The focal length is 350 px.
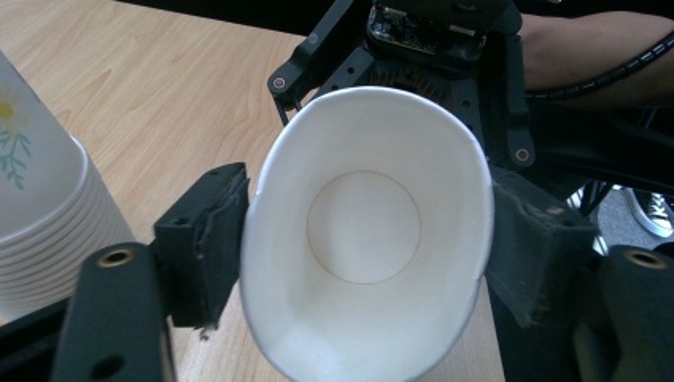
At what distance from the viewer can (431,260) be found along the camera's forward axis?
106mm

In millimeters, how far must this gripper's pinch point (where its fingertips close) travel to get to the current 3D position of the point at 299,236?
24

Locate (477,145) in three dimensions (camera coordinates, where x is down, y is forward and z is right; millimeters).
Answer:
(-12, 87, 36)

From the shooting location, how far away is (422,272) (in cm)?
10.8

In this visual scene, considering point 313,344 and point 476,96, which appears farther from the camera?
point 476,96

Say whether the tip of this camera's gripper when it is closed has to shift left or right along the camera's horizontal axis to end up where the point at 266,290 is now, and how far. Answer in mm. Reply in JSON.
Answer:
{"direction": "left", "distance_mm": 28}

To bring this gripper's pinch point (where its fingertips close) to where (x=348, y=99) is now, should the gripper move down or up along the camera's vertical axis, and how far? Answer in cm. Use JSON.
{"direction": "up", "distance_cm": 3.2}

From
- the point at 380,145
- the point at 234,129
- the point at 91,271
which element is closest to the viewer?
the point at 91,271

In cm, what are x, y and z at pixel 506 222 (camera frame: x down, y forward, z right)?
(0.8, 8.4, 4.1)

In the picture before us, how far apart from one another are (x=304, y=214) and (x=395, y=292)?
3.9cm

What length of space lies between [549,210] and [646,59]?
0.803 ft

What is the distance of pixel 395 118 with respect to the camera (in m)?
0.097

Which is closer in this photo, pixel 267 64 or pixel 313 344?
pixel 313 344

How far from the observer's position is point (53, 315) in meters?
0.063

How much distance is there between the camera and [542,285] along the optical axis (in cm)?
7.2

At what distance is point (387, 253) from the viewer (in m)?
0.121

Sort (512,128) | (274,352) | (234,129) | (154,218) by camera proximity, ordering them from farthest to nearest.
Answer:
1. (234,129)
2. (154,218)
3. (512,128)
4. (274,352)

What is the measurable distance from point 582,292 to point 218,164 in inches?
11.09

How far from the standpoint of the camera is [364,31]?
161 millimetres

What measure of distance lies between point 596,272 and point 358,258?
0.071m

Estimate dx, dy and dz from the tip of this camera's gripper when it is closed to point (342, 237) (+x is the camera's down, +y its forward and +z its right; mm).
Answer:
(9, 9, -8)

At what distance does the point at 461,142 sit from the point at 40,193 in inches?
6.20

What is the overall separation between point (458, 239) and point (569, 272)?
0.101 ft

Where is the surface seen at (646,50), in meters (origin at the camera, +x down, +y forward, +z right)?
(-0.096, 0.233, 0.210)

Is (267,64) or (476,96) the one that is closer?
(476,96)

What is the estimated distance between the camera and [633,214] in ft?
3.901

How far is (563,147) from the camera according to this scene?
342mm
